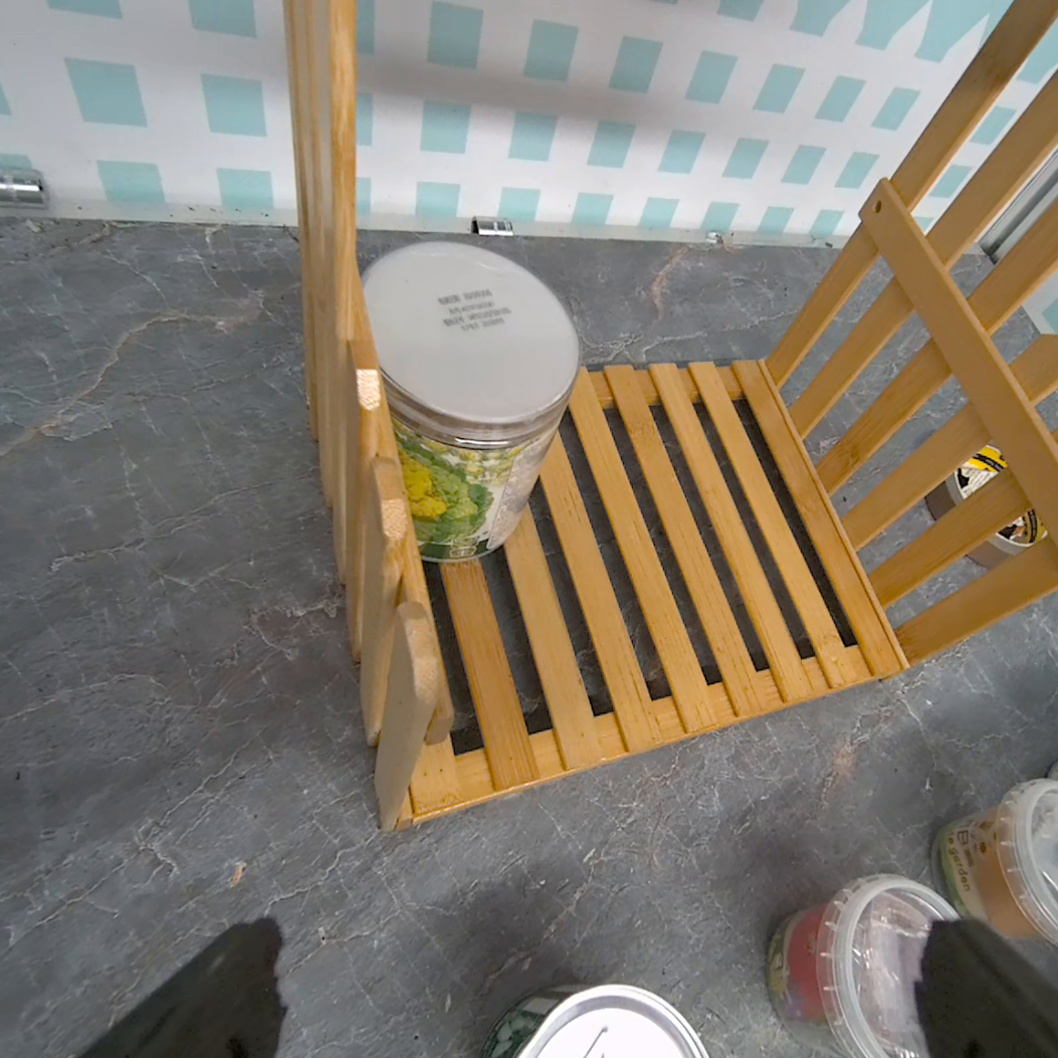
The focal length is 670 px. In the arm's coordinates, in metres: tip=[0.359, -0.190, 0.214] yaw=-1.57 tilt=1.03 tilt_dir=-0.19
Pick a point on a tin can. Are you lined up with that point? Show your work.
Tin can: at (473, 329)
Spot straight below the gripper: (438, 993)
Gap right in the image ≈ -0.023 m, after correcting for the viewing angle (in raw pixels, the point is right of the landing spot)
Gap up in the image ≈ 0.200 m
Image right, in the arm's axes = (cos(yaw), sin(yaw)) = (cos(-1.57), sin(-1.57)) = (0.001, -1.000)
Image up, in the arm's axes = (-sin(yaw), cos(yaw)) = (1.000, 0.001)
Move = gap right × image right + gap up × image up = -0.023 × (0.001, -1.000) + 0.200 × (1.000, 0.001) = (0.200, 0.023) m
New position = tip + move = (0.359, -0.190) + (0.200, 0.023) = (0.559, -0.167) m
Length of the move = √(0.200² + 0.023²) = 0.201 m
Lined up (within 0.02 m)? 0.201 ≥ 0.02, so no
